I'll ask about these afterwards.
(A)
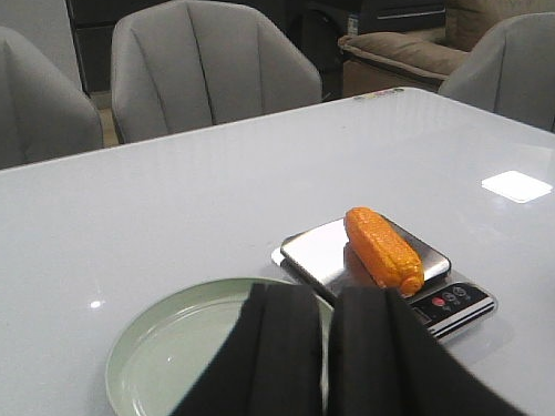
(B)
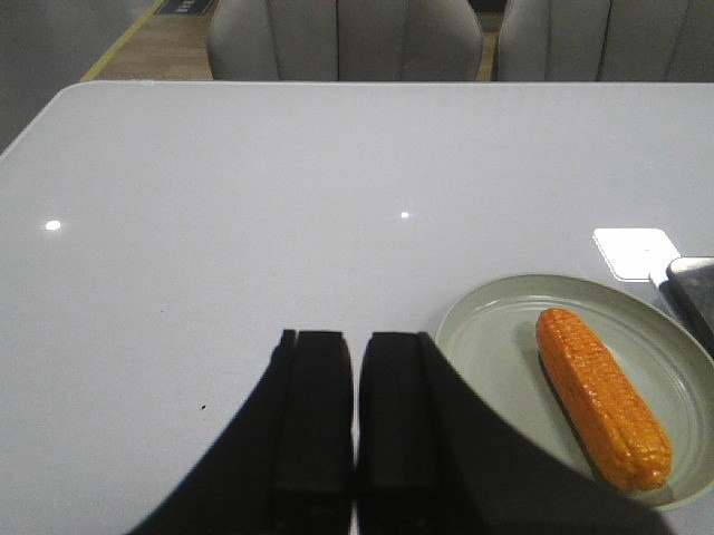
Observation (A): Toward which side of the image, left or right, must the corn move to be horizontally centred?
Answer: left
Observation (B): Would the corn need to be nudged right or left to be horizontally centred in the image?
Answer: left
